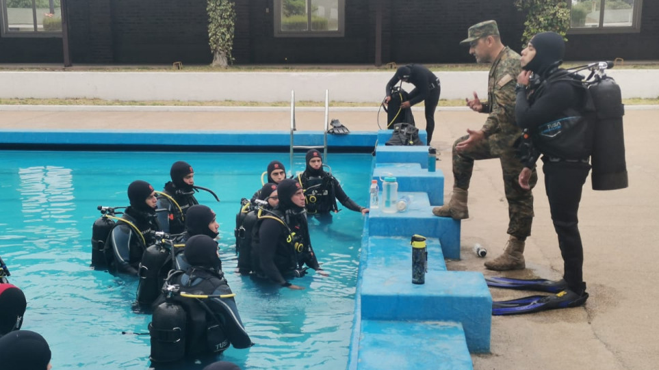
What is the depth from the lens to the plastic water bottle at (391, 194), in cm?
647.7
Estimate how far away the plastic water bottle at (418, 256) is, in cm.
454.3
